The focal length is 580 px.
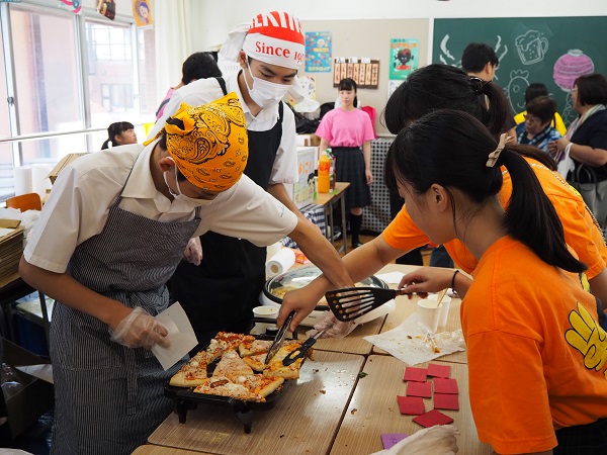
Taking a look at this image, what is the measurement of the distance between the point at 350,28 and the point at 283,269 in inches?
190

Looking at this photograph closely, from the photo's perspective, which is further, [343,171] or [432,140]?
[343,171]

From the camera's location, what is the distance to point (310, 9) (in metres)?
6.63

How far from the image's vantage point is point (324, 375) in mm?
1631

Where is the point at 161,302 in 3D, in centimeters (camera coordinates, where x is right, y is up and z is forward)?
(-42, -22, 169)

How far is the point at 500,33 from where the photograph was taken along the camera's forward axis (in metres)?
6.18

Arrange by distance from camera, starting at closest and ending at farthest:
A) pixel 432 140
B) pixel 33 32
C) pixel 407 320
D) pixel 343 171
pixel 432 140
pixel 407 320
pixel 33 32
pixel 343 171

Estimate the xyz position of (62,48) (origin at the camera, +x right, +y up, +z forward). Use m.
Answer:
(-2.23, 1.66, 5.34)

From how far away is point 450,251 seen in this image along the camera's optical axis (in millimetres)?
1729

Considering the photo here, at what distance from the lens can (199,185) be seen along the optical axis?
1370mm

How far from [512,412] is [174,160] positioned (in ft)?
2.97

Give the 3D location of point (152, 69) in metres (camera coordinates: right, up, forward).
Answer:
(-1.70, 1.78, 6.49)

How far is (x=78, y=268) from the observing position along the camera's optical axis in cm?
151

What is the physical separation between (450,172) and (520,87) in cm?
566

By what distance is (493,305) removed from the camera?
1052 mm

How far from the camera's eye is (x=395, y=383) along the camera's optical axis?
1.59 metres

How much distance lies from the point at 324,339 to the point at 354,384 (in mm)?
309

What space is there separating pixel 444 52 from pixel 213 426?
5788 mm

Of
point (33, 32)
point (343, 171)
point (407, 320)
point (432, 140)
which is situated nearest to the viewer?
point (432, 140)

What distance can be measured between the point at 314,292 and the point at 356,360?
0.25 metres

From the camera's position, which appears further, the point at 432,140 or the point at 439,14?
the point at 439,14

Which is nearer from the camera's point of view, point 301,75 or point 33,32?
point 33,32

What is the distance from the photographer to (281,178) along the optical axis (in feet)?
7.70
